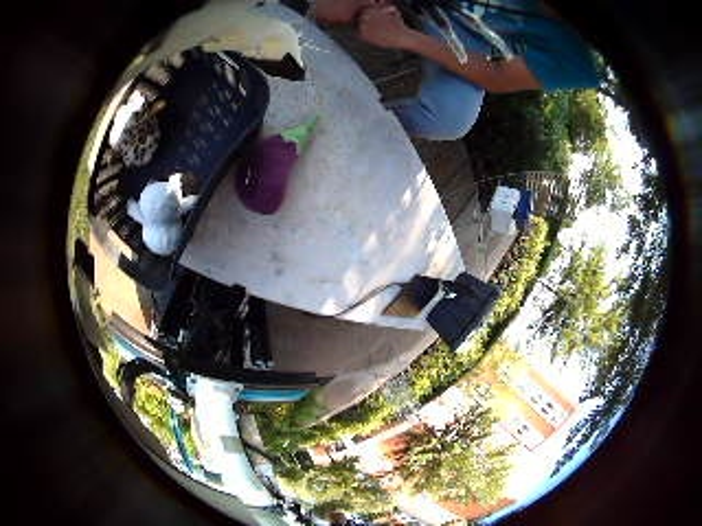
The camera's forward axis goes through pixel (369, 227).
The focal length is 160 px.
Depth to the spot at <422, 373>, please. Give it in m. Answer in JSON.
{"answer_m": 3.675}
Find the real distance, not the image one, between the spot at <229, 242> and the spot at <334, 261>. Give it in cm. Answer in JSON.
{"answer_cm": 27.0}
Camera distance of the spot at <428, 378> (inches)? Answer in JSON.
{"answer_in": 139.5}
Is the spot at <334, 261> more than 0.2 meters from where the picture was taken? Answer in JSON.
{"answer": true}
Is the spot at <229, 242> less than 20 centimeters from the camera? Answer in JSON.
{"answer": false}
